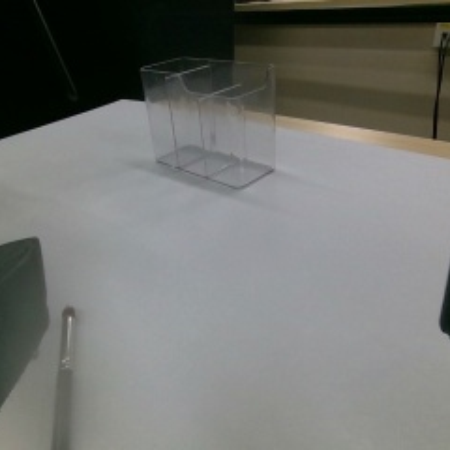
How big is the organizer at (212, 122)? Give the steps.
Physical size ≈ 12.6 cm
Edge pixels: (208, 59), (208, 180)
Size in the image = 180 − 59 = 121 px
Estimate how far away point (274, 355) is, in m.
0.212
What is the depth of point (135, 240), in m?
0.319
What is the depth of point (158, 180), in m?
0.411
